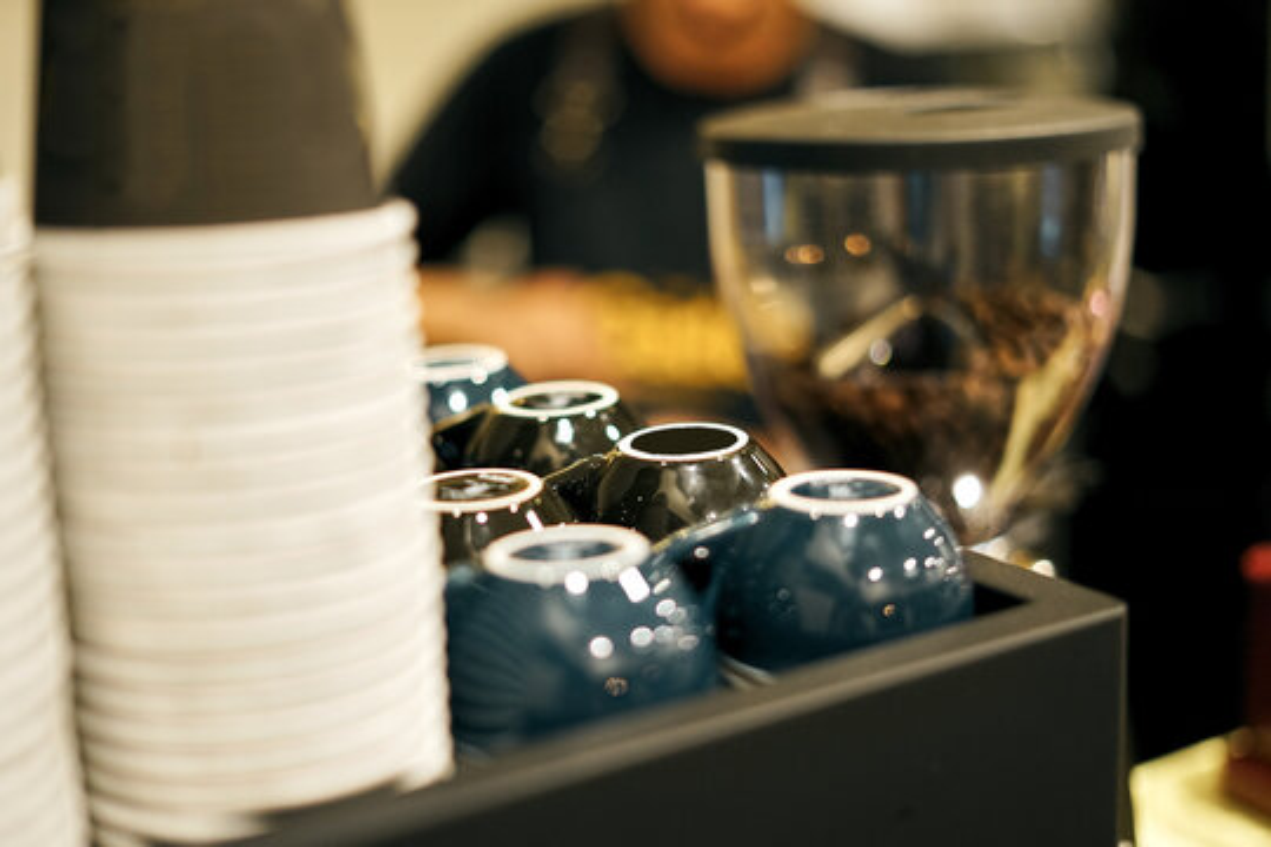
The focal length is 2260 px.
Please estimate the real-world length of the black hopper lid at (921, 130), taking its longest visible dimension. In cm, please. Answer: ~18 cm
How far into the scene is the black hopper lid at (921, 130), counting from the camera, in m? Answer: ~0.92 m
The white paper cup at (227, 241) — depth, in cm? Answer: ~62 cm
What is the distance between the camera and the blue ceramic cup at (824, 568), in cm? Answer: ~70 cm
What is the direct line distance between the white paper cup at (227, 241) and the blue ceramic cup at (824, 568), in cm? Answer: ~21 cm
